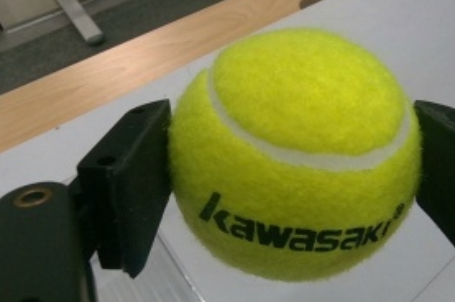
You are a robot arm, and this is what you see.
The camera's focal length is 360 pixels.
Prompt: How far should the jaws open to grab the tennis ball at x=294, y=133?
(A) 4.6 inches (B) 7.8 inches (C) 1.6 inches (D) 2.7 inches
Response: (D)

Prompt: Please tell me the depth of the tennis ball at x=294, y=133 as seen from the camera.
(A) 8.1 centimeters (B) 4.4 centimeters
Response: (A)

